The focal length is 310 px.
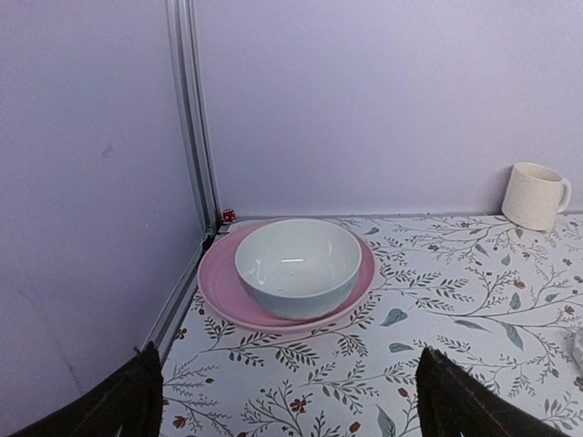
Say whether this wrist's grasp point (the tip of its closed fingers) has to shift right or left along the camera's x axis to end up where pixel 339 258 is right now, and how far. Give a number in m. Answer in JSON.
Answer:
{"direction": "right", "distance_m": 0.049}

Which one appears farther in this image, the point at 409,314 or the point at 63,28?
the point at 409,314

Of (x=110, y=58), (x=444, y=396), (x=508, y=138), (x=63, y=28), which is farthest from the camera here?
(x=508, y=138)

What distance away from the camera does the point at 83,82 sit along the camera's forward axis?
227 millimetres

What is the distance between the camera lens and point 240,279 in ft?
0.851

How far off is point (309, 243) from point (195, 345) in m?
0.155

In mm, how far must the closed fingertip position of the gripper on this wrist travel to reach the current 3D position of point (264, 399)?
161

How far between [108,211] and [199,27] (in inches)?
12.00

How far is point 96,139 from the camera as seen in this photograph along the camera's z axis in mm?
256

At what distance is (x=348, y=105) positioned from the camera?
0.433m

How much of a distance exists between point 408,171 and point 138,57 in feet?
1.383

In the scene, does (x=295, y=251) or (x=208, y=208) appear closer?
(x=295, y=251)

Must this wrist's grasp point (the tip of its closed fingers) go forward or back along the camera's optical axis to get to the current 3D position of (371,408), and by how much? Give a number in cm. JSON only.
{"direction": "forward", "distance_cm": 11.0}

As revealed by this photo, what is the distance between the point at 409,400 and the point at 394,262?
18.8 centimetres

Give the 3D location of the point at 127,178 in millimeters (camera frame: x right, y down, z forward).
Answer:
(-179, -39, 313)

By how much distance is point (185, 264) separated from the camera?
17.83 inches

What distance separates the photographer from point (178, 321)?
0.322 m

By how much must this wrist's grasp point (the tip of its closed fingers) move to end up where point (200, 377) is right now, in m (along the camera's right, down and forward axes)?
(-0.078, 0.092, 0.147)

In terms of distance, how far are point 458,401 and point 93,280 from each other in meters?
0.299

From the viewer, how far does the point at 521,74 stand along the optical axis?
36.8 centimetres

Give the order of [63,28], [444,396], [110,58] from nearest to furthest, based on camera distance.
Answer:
[444,396], [63,28], [110,58]

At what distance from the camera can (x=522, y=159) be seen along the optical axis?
430 mm

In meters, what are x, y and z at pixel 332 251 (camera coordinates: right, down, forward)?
(0.044, 0.038, 0.309)

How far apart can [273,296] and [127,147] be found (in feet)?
0.753

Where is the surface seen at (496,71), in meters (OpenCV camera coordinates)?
(0.325, -0.223, 0.375)

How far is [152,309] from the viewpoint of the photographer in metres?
0.351

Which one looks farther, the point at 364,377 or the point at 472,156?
the point at 472,156
